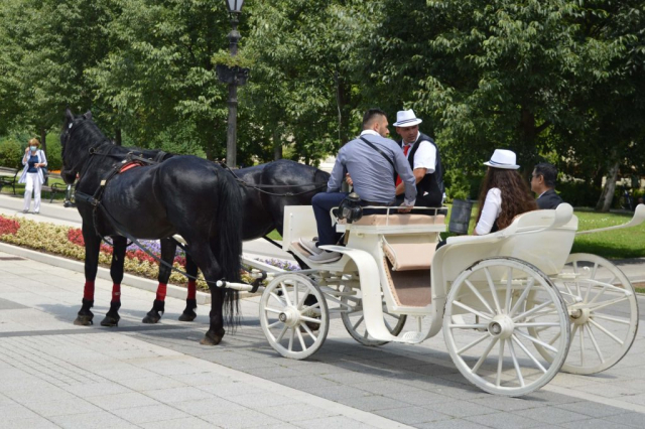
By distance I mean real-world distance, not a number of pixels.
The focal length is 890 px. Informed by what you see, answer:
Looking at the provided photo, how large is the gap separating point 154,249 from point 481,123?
6.20 metres

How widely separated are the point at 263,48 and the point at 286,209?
58.3ft

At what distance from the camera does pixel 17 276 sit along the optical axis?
1422 cm

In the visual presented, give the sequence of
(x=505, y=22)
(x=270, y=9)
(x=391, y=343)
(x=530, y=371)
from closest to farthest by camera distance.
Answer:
(x=530, y=371) < (x=391, y=343) < (x=505, y=22) < (x=270, y=9)

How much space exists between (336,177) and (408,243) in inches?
34.6

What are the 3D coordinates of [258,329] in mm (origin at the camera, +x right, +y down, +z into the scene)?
(-724, 1305, 10094)

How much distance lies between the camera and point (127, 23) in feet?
101

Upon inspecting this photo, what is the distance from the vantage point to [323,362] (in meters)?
8.17

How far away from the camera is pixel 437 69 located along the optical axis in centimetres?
1736

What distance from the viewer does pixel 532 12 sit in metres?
16.1

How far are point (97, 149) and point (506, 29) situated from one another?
8283 millimetres

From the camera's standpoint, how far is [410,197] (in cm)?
779

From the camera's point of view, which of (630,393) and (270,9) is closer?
(630,393)

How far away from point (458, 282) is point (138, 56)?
25952 millimetres

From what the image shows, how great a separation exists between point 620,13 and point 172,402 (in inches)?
520

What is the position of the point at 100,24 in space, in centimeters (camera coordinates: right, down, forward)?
(-825, -705, 3312)

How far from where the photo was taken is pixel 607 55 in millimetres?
15984

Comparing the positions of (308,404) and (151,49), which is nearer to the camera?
(308,404)

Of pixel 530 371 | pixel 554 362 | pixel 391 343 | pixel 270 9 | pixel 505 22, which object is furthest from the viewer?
pixel 270 9

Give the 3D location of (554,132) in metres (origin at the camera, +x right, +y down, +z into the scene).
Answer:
(4.86, -1.72, 18.67)

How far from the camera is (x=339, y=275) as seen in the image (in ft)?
27.0

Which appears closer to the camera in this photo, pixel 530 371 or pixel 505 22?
pixel 530 371

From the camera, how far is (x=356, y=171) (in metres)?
7.84
